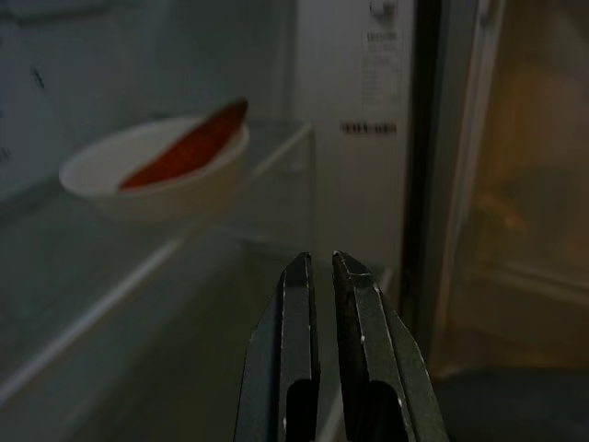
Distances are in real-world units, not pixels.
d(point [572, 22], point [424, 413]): 39.4 cm
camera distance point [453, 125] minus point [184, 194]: 13.3 cm
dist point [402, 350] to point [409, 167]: 39.3 cm
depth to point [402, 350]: 7.1 cm
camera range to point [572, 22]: 31.9 cm
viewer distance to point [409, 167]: 43.7 cm
